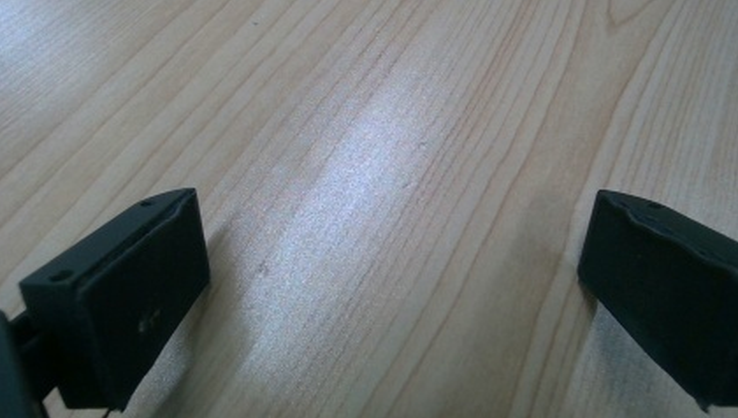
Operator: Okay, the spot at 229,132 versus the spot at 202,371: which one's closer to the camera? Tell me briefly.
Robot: The closer one is the spot at 202,371.
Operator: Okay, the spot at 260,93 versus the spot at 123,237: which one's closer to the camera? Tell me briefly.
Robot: The closer one is the spot at 123,237.
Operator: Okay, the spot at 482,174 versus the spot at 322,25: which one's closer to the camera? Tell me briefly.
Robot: The closer one is the spot at 482,174.
